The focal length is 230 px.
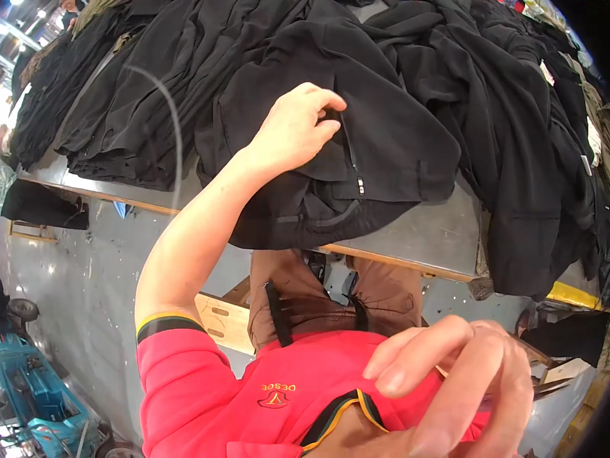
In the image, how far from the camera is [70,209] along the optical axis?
136.4cm

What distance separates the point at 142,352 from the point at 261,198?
21.9 centimetres

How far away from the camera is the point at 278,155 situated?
20.6 centimetres

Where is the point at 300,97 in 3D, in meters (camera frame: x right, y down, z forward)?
(-0.002, -0.130, 0.205)

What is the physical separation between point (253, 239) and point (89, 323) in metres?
1.947

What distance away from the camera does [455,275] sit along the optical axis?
0.282 m

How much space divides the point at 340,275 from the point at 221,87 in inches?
38.68

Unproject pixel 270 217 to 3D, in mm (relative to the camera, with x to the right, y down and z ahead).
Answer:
(-43, -15, 287)

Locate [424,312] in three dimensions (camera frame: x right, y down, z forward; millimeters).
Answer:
(634, 420, 1047)

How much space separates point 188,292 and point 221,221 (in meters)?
0.086

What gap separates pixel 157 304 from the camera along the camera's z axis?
0.630 ft

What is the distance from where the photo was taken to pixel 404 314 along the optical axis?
1.431 ft

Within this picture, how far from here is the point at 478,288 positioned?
0.302m

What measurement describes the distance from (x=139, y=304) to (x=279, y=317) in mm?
294

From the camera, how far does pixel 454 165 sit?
26.0cm

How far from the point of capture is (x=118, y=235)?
1.243 m

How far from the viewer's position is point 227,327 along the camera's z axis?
1.872 feet

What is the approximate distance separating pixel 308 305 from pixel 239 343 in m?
0.241
